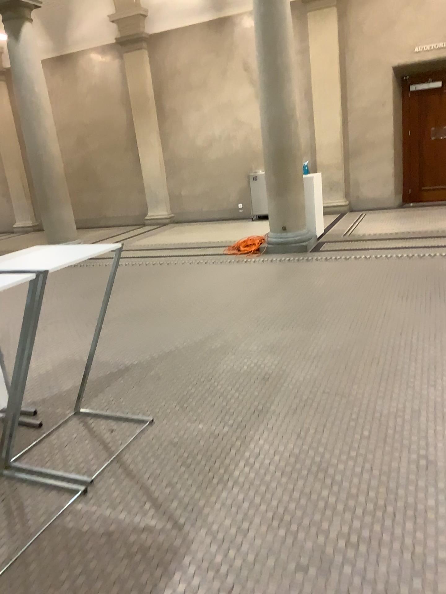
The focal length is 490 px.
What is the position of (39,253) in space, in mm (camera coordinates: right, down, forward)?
(-901, -186, 2439)

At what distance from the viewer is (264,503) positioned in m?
2.15

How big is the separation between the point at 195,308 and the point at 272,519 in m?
2.96

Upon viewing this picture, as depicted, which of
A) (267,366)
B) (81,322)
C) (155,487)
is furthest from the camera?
(81,322)

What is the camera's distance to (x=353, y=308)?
177 inches

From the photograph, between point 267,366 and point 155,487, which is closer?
point 155,487

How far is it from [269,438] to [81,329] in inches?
103

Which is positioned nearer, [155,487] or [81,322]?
[155,487]

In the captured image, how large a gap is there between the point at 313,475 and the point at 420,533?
1.72 ft

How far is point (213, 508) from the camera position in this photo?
216 centimetres

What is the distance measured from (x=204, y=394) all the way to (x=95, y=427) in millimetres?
706

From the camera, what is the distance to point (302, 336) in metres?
3.97

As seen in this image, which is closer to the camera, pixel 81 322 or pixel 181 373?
pixel 181 373

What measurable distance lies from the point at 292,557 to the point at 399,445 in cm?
89

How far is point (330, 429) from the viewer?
266cm

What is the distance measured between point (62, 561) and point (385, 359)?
2357 mm

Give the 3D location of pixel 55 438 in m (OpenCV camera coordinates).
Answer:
(-0.97, 0.86, 2.87)

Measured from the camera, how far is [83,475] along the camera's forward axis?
248 centimetres

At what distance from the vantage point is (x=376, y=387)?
3.05m

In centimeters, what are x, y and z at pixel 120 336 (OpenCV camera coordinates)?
(-91, 41, 443)

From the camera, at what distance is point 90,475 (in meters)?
2.48

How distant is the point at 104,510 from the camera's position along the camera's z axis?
7.29 feet

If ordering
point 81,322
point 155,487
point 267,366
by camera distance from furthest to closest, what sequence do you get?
1. point 81,322
2. point 267,366
3. point 155,487
